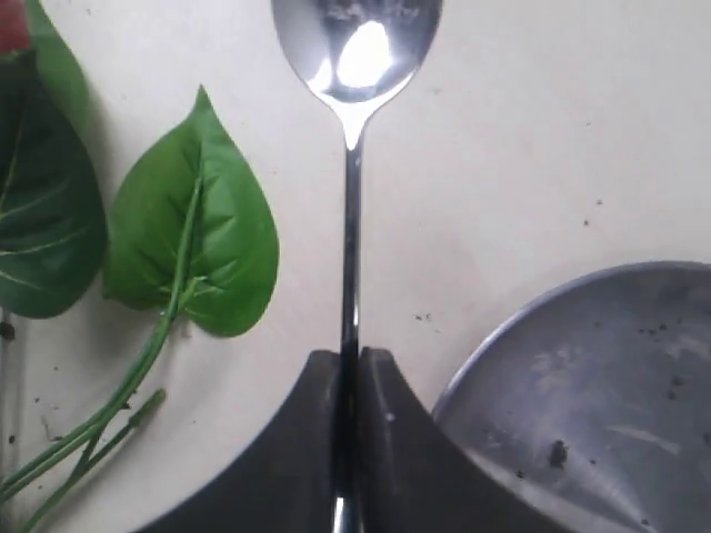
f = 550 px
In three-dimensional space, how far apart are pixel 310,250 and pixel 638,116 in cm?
~17.2 cm

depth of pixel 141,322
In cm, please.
~24.5 cm

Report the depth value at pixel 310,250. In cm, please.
~25.3 cm

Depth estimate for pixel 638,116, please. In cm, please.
~26.9 cm

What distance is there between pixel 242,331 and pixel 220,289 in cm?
~2.2 cm

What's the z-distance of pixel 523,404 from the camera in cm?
~24.5 cm

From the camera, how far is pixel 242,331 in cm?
~24.6 cm

